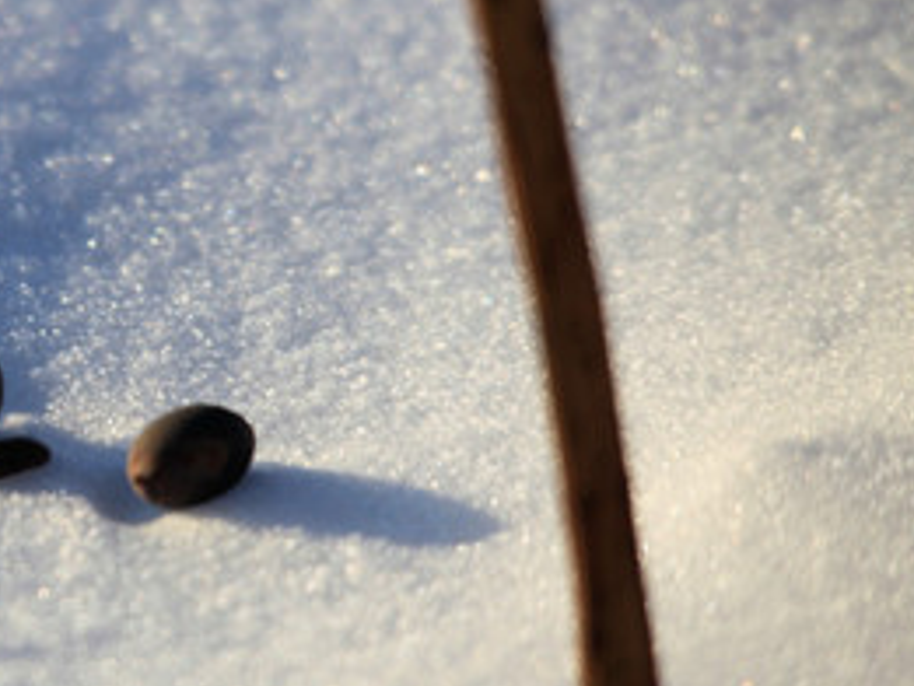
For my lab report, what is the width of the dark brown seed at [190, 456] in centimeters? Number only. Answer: 0.9
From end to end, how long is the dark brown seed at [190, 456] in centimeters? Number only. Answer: 1.3
